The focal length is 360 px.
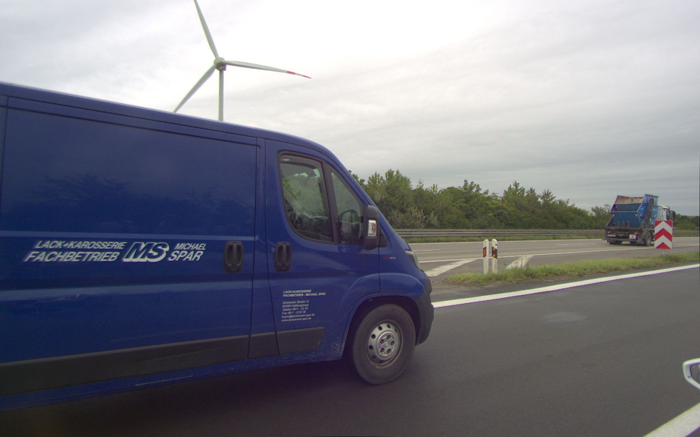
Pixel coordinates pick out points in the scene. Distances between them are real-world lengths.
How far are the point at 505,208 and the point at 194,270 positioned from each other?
37204 mm

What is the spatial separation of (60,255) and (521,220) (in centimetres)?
3970

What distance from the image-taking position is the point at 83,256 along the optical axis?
2.18 meters

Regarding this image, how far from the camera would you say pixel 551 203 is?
154ft

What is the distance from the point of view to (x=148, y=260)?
235 centimetres

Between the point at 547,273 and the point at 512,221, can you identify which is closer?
the point at 547,273

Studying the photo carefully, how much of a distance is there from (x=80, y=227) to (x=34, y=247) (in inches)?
9.2

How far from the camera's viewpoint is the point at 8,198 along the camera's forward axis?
6.57 feet

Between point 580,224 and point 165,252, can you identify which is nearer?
point 165,252

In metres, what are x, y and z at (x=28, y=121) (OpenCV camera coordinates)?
(-1.87, -0.56, 2.08)

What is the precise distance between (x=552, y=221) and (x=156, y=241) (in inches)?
1756

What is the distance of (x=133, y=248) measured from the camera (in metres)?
2.18

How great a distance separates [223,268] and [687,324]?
6.70 metres

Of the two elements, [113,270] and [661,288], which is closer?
[113,270]

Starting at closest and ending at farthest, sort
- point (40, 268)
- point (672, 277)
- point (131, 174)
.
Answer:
point (40, 268)
point (131, 174)
point (672, 277)

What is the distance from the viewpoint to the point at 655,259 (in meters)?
13.9

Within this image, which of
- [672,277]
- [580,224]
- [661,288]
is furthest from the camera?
[580,224]

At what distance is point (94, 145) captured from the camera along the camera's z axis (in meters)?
2.25

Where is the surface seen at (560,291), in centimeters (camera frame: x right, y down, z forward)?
(452, 147, 783)

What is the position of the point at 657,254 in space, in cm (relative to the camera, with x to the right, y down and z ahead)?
(1311, 138, 1544)

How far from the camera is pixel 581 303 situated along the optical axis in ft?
21.8

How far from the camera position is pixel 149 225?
7.41ft

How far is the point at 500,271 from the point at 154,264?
28.9ft
